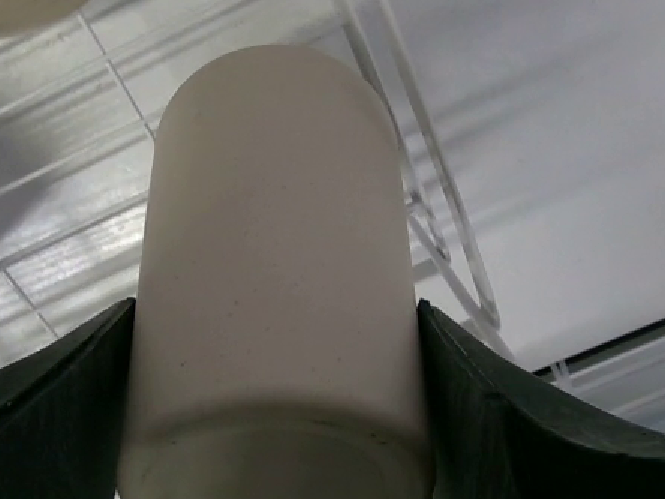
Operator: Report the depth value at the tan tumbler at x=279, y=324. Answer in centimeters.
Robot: 10.6 centimeters
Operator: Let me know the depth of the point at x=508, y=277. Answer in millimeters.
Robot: 331 millimeters
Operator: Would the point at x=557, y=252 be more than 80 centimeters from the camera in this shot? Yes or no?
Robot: no
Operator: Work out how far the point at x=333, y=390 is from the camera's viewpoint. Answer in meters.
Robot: 0.101 meters
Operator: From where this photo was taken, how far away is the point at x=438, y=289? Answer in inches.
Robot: 12.8 inches
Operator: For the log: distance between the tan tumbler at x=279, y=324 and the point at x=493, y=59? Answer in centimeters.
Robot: 21.7 centimeters
